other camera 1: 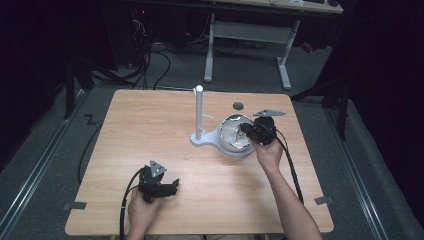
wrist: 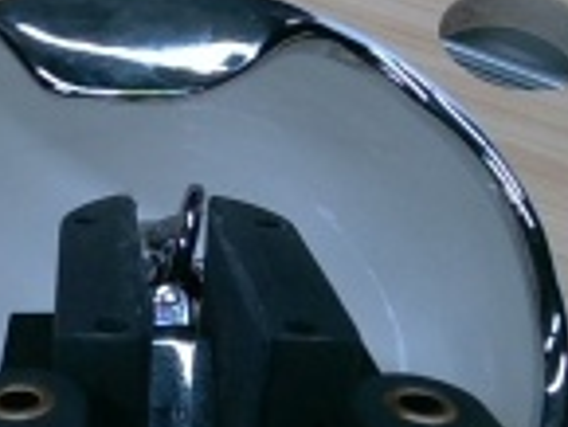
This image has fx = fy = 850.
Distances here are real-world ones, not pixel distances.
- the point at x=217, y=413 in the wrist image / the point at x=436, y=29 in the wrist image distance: 23.4 cm
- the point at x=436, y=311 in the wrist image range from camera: 15.3 cm
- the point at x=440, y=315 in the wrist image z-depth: 15.2 cm
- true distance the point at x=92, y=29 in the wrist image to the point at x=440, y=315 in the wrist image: 7.5 cm
